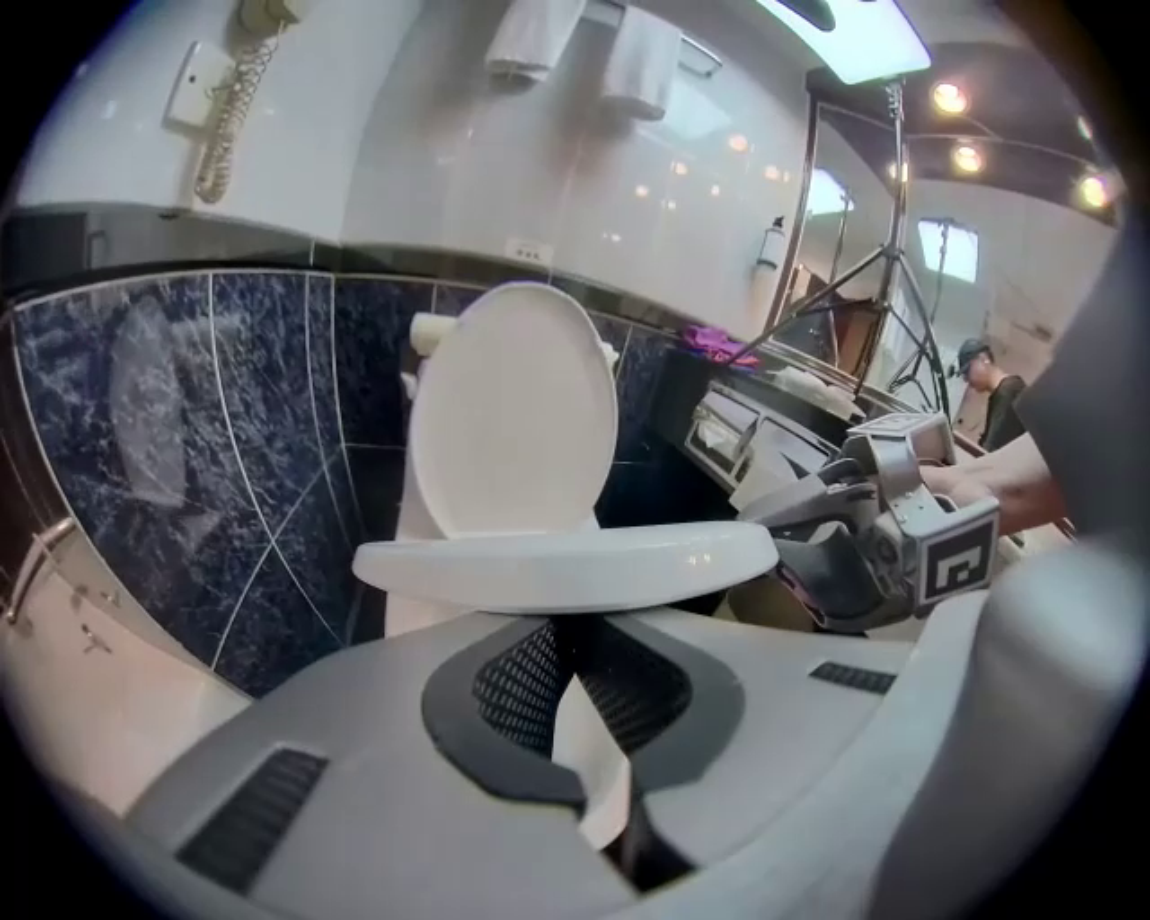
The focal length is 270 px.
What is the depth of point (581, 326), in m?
0.425
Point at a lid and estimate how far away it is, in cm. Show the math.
Pixel: (516, 414)
Edges: (414, 412), (615, 404)
Span in the image = √((615 - 414)² + (412 - 404)²) = 201 px
True span ≈ 33.8 cm
Distance = focal length · true span / span in the image = 270 · 33.8 / 201 = 45.4 cm
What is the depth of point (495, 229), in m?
0.453
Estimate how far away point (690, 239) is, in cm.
54.7
